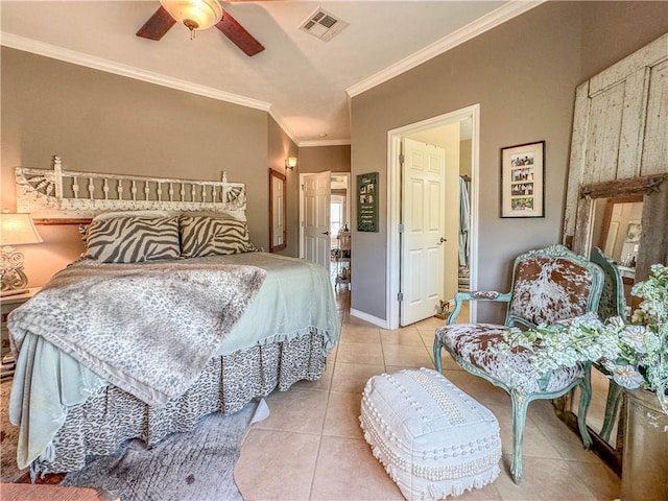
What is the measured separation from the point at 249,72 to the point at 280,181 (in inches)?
70.9

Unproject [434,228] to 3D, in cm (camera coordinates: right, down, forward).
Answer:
(122, -27, 361)

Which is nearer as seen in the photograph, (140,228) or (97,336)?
(97,336)

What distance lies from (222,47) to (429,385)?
10.1ft

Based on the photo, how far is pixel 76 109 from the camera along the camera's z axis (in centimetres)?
275

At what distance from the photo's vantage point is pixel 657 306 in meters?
0.97

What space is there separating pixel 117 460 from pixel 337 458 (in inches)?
41.8

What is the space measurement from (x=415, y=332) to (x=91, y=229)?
3.12 metres

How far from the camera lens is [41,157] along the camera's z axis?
2602 millimetres

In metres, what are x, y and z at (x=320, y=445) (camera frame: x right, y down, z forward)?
(-0.07, 1.02, 1.56)

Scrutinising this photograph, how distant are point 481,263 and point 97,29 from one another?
11.8ft

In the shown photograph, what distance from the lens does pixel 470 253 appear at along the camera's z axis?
8.18ft

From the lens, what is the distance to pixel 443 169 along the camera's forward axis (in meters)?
3.69

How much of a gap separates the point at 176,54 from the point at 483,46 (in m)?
2.66

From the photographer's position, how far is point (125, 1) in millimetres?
2090

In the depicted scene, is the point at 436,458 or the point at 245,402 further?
the point at 245,402

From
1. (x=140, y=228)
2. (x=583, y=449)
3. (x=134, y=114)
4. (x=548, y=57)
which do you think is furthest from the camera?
(x=134, y=114)

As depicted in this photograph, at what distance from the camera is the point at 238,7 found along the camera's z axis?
211cm

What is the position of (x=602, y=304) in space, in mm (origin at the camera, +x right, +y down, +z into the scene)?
(1450, 290, 1608)

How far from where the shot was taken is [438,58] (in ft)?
8.71

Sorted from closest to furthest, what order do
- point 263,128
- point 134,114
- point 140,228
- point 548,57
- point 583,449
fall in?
point 583,449, point 548,57, point 140,228, point 134,114, point 263,128

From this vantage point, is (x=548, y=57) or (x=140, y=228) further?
(x=140, y=228)

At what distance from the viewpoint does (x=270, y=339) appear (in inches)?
72.4
